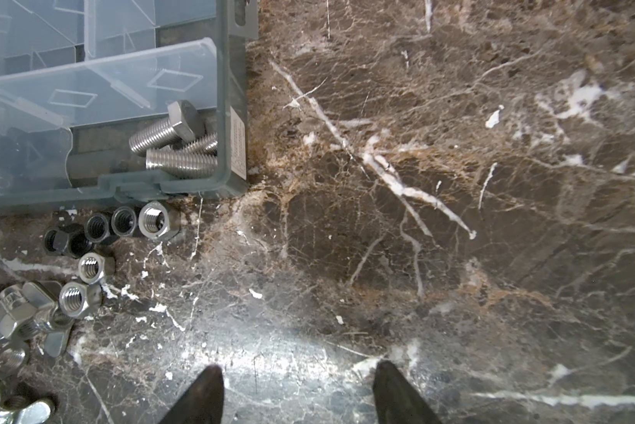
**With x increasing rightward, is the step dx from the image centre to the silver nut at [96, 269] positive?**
No.

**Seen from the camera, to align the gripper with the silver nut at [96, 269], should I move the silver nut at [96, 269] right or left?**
Right.

